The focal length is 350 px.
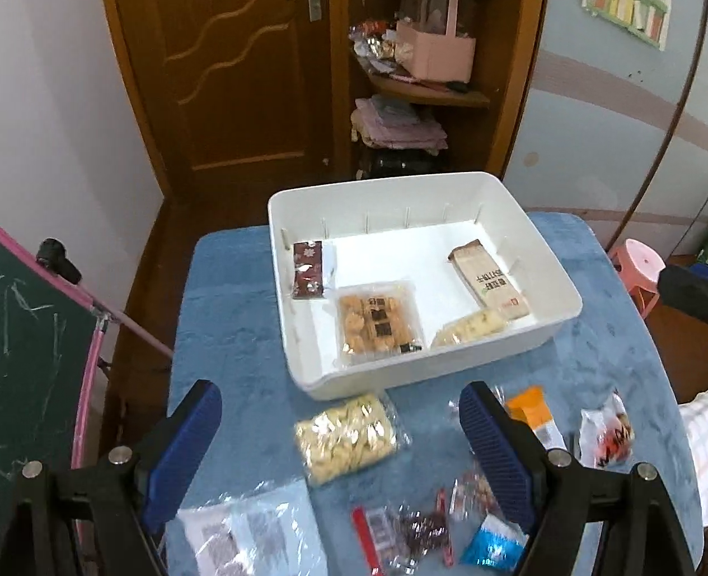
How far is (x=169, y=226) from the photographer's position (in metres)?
1.449

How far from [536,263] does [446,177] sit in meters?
0.165

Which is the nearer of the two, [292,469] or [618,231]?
[292,469]

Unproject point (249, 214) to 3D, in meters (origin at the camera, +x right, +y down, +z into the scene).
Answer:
(-0.469, -0.336, 1.492)

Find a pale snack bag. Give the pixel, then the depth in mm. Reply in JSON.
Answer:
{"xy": [470, 326], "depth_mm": 329}

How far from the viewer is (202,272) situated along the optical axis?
43.8cm

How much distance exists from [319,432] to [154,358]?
1.030 metres

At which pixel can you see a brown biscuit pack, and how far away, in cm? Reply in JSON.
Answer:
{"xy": [490, 278], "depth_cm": 42.4}

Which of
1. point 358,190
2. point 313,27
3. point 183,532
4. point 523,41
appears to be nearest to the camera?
point 183,532

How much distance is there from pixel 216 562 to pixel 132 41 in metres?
1.557

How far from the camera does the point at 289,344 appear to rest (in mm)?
296

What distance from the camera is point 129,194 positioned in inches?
44.86

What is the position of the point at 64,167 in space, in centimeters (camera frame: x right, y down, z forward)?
(-85.7, -36.8, 70.9)

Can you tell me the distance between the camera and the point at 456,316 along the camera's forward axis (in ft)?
1.325

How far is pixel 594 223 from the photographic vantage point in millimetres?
1128

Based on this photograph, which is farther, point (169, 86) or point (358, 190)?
point (169, 86)

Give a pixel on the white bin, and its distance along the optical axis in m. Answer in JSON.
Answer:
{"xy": [552, 273], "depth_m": 0.360}

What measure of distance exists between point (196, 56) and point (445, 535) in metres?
1.520

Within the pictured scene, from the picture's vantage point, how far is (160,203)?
143.9 centimetres

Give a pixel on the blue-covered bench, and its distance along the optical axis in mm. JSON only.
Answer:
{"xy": [238, 340], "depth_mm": 378}

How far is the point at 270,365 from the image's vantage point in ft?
1.186

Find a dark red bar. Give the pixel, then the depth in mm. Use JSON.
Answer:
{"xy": [309, 270], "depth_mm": 421}
